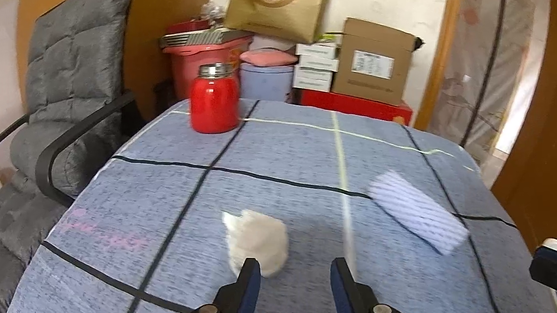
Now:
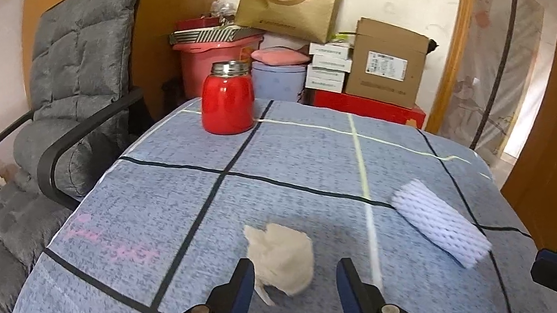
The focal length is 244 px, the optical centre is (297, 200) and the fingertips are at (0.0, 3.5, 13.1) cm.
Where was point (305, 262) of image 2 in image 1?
[279, 247]
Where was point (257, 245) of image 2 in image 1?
[235, 231]
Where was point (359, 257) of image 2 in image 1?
[334, 243]
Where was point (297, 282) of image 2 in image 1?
[271, 265]
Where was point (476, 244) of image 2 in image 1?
[452, 231]
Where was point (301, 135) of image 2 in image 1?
[284, 132]
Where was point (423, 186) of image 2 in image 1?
[399, 177]
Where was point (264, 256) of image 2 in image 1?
[241, 241]
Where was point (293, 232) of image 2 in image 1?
[269, 220]
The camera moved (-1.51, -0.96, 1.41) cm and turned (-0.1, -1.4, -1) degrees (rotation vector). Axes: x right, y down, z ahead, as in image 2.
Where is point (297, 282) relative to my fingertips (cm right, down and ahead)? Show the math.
Match in image 1: (271, 265)
Lens distortion: too large to triangulate
Estimated depth ≈ 14.8 cm
Right of the camera ≈ 0.0 cm
Down from the camera ≈ 5.2 cm
From the fingertips = (right, down, depth) - fingertips = (0.0, 5.2, 14.8) - (0.0, 3.5, 13.1) = (0.0, 1.7, 1.7) cm
If I closed now, would that point be between the fingertips? no
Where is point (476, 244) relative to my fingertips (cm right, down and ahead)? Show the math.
Match in image 1: (452, 231)
Lens distortion: too large to triangulate
Estimated depth ≈ 17.9 cm
Right of the camera ≈ 16.6 cm
Down from the camera ≈ 4.0 cm
From the fingertips = (right, down, depth) - fingertips = (16.6, 4.0, 17.9) - (0.0, 3.5, 13.1) = (16.6, 0.5, 4.8) cm
If I closed now, would that point be between the fingertips? no
